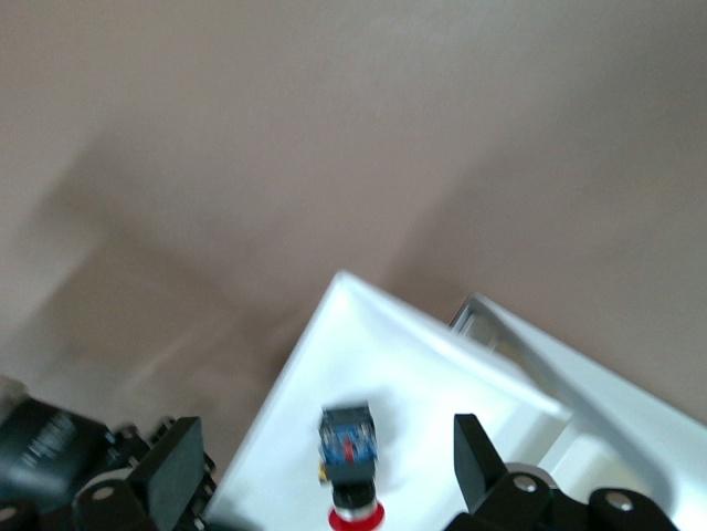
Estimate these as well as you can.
What is the distance between the camera and the button at <350, 456>? Reply in plain English. Answer: 28.7 cm from the camera.
Which is closer to the camera if you compare the spot at pixel <349, 146> and the spot at pixel <356, 512>? Reply in plain English. Answer: Pretty sure it's the spot at pixel <356, 512>.
Estimate the distance between the camera and the spot at pixel <530, 73>. Reply in plain English. Answer: Roughly 38.6 cm from the viewpoint.
Estimate depth: the drawer floor at <442, 382>. Reply in plain English. Answer: Close to 30.2 cm.
The spot at pixel <191, 299> — depth? Reply in plain English. Answer: Depth: 43.0 cm.
Estimate depth: the spot at pixel <249, 392>. Reply in plain English. Answer: It's 45.3 cm away.
The button at <350, 456> from the drawer floor at <442, 382>, distance? Reply in plain English. Answer: It's about 8.1 cm.
Depth estimate for the spot at pixel <157, 373>, please. Reply in plain English. Answer: Depth: 44.9 cm.
